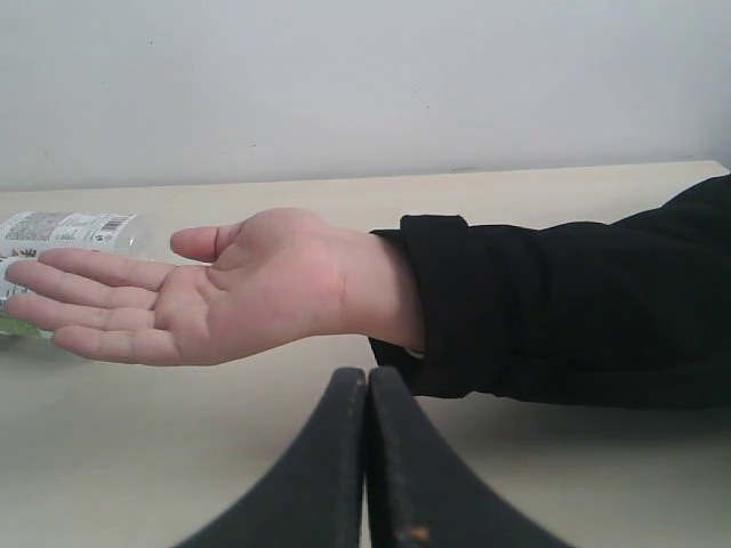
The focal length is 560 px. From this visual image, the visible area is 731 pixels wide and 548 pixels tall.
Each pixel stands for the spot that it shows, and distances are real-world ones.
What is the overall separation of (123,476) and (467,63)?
19.71 inches

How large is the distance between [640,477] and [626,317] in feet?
0.418

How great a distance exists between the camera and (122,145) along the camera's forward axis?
657mm

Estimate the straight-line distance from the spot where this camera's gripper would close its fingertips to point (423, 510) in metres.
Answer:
0.053

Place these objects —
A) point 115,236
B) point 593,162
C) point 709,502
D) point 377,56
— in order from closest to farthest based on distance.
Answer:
point 709,502 < point 115,236 < point 377,56 < point 593,162

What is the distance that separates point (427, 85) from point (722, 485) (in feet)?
1.499

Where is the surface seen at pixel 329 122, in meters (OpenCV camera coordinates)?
(-0.039, -0.149, 0.645)

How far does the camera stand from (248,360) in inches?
16.22

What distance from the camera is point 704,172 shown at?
0.637m

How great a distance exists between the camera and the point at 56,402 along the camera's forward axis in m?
0.385

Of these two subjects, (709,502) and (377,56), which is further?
(377,56)

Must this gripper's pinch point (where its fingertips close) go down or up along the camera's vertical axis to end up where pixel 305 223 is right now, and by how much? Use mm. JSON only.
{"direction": "up", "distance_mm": 45}

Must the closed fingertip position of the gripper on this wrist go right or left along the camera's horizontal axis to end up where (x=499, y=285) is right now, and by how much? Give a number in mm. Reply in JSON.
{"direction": "right", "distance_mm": 60}

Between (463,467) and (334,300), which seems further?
(334,300)

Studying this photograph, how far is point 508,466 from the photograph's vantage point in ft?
1.079

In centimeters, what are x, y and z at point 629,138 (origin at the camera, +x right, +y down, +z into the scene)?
(31.2, -13.4, 66.6)

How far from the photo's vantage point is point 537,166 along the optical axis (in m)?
0.685

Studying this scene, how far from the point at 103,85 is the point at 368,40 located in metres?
0.290

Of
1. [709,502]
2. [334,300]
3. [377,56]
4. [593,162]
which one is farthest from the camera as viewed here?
[593,162]

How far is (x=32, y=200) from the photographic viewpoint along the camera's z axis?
65.7cm

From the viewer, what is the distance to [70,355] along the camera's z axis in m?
0.425

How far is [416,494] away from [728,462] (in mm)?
337

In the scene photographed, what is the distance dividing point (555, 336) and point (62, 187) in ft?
2.097

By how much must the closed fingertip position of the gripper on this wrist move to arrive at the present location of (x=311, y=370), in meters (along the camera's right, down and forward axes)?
(-0.037, 0.052, 0.280)

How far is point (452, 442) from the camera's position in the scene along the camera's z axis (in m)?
0.344

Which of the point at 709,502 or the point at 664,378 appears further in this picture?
the point at 709,502

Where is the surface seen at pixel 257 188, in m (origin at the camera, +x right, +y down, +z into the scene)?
(-0.124, -0.075, 0.659)
